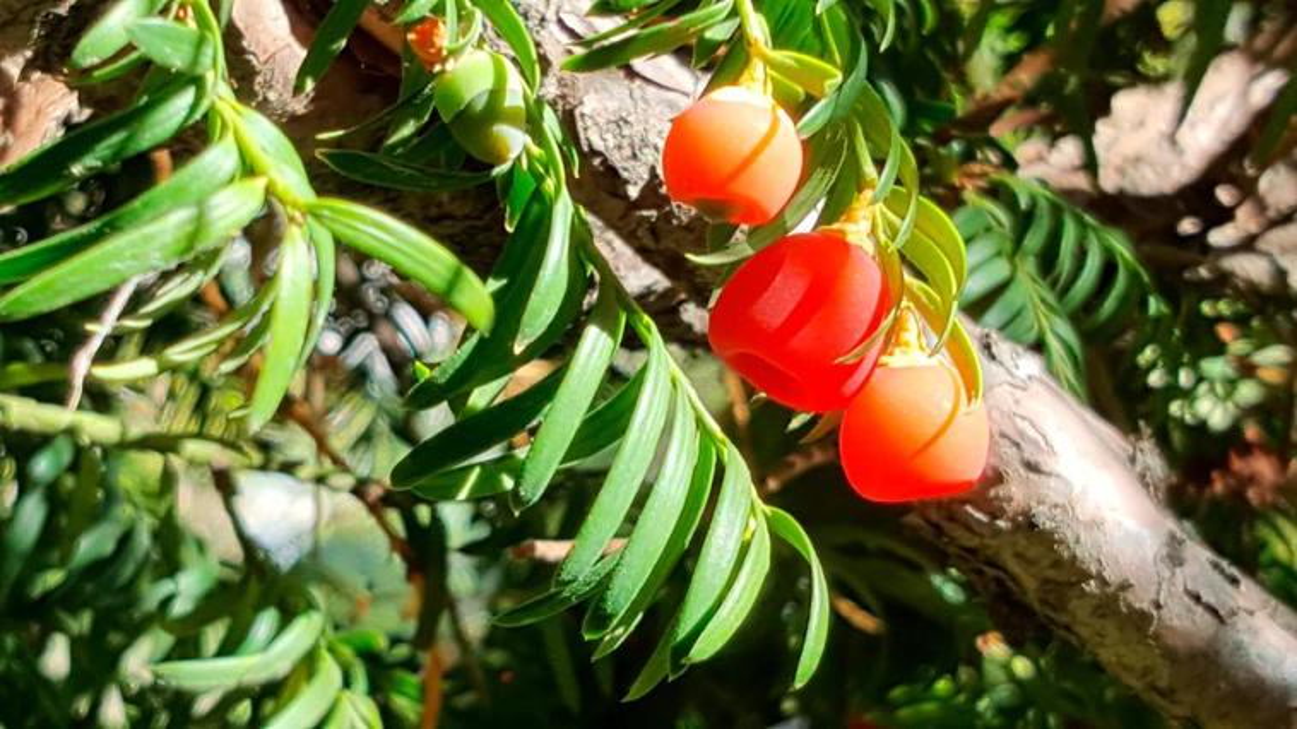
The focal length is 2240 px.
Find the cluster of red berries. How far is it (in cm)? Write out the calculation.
Location: (820, 312)
Edge pixels: (686, 110), (940, 493)
Size in the image = √((940 − 686)² + (493 − 110)²) = 460 px
True size ≈ 2.9 cm
Depth = focal length × true size / size in the image = 2240 × 2.9 / 460 = 14.1 cm
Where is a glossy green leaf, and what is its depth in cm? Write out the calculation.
Location: (651, 522)
Edge pixels: (601, 637), (688, 399)
Size in the image = √((688 − 601)² + (637 − 399)²) = 253 px
True size ≈ 1.6 cm
Depth = focal length × true size / size in the image = 2240 × 1.6 / 253 = 14.2 cm
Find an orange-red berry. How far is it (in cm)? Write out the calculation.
Location: (803, 320)
Edge pixels: (757, 385), (854, 245)
Size in the image = √((854 − 757)² + (385 − 245)²) = 170 px
True size ≈ 1.1 cm
Depth = focal length × true size / size in the image = 2240 × 1.1 / 170 = 14.5 cm
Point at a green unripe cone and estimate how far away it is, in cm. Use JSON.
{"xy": [485, 106], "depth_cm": 13.9}
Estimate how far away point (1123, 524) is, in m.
0.20
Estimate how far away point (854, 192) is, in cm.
14.5
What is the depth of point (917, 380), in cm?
14.8
